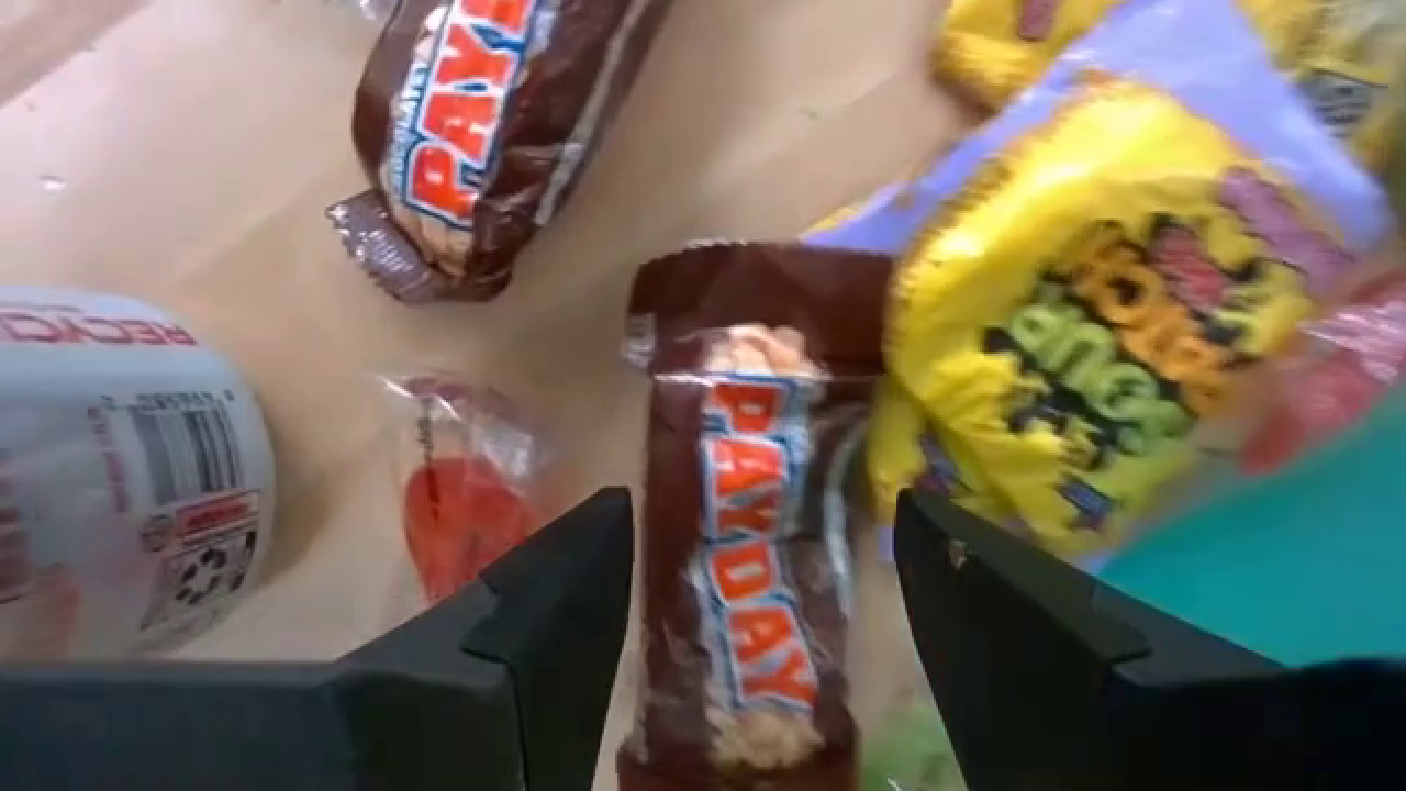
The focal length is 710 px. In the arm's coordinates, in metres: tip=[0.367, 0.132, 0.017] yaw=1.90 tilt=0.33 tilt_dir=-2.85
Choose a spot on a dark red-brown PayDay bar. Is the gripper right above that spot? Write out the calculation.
Dark red-brown PayDay bar: at (737, 528)
Where the gripper would land: (773, 524)
Gap right in the picture: about -0.005 m
Gap up in the picture: about 0.000 m
Picture right, in the arm's axes = (cos(yaw), sin(yaw)) = (cos(1.90), sin(1.90)) = (-0.323, 0.946)
Picture up, in the arm's axes = (-sin(yaw), cos(yaw)) = (-0.946, -0.323)
Move = gap right * picture right + gap up * picture up = -0.005 * (-0.323, 0.946) + 0.000 * (-0.946, -0.323) = (0.002, -0.005) m
Target = tip + move = (0.367, 0.132) + (0.002, -0.005) = (0.369, 0.127) m
Length of the move = sqrt(0.002^2 + (-0.005)^2) = 0.005 m
Lined up (within 0.02 m)? 0.005 < 0.02, so yes
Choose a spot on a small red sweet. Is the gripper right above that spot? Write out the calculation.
Small red sweet: at (451, 471)
Where the gripper would land: (773, 524)
Gap right in the picture: about -0.053 m
Gap up in the picture: about 0.008 m
Picture right, in the arm's axes = (cos(yaw), sin(yaw)) = (cos(1.90), sin(1.90)) = (-0.323, 0.946)
Picture up, in the arm's axes = (-sin(yaw), cos(yaw)) = (-0.946, -0.323)
Move = gap right * picture right + gap up * picture up = -0.053 * (-0.323, 0.946) + 0.008 * (-0.946, -0.323) = (0.010, -0.053) m
Target = tip + move = (0.367, 0.132) + (0.010, -0.053) = (0.377, 0.079) m
Length of the move = sqrt(0.010^2 + (-0.053)^2) = 0.054 m
Lined up (within 0.02 m)? 0.054 >= 0.02, so no
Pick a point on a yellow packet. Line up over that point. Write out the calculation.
Yellow packet: at (1077, 330)
Where the gripper would land: (773, 524)
Gap right in the picture: about 0.045 m
Gap up in the picture: about 0.029 m
Picture right, in the arm's axes = (cos(yaw), sin(yaw)) = (cos(1.90), sin(1.90)) = (-0.323, 0.946)
Picture up, in the arm's axes = (-sin(yaw), cos(yaw)) = (-0.946, -0.323)
Move = gap right * picture right + gap up * picture up = 0.045 * (-0.323, 0.946) + 0.029 * (-0.946, -0.323) = (-0.042, 0.033) m
Target = tip + move = (0.367, 0.132) + (-0.042, 0.033) = (0.325, 0.165) m
Length of the move = sqrt((-0.042)^2 + 0.033^2) = 0.053 m
Lined up before the move (within 0.02 m)? 0.053 >= 0.02, so no
